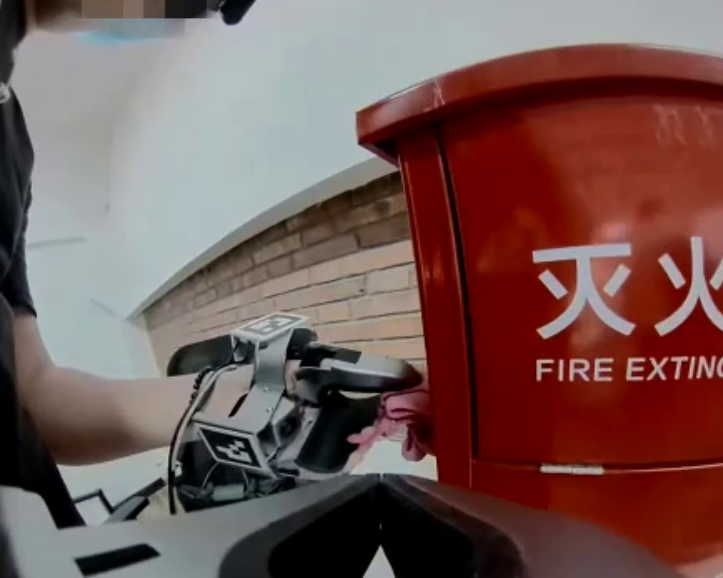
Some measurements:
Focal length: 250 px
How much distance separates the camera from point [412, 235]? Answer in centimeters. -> ~14 centimeters
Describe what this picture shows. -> A person wearing dark clothes uses a hand-held gripper with square black-and-white markers to press a pink cloth against the side of a red fire extinguisher box, with a brick and white wall behind.
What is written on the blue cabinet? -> The cabinet is red; the visible writing is "灭火" and "FIRE EXTING".
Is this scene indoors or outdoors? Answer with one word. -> Indoors
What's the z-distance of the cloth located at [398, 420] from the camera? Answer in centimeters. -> ~17 centimeters
